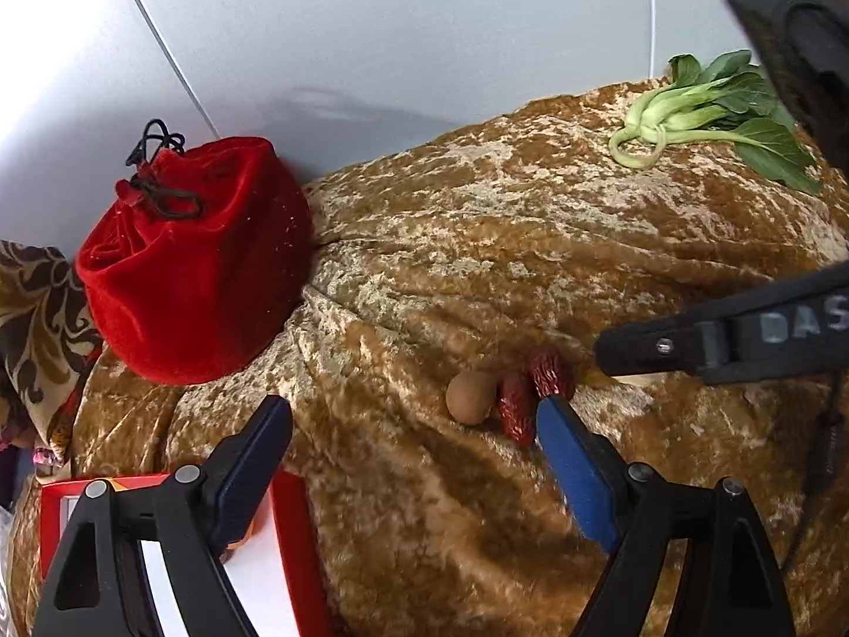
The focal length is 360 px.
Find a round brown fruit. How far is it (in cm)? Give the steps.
Position in the image: (470, 395)
Opposite edges: (445, 392), (496, 401)
Size in the image = sqrt((496 - 445)^2 + (401 - 392)^2) = 52 px
Real size: about 2.2 cm
Depth = focal length * real size / size in the image = 360 * 2.2 / 52 = 15.2 cm
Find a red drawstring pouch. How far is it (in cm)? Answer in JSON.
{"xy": [198, 268], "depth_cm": 15.0}
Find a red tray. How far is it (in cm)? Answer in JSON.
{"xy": [295, 548], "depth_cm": 11.4}
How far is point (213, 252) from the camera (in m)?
0.15
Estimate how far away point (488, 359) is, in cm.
15.9
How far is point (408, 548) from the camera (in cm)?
12.1
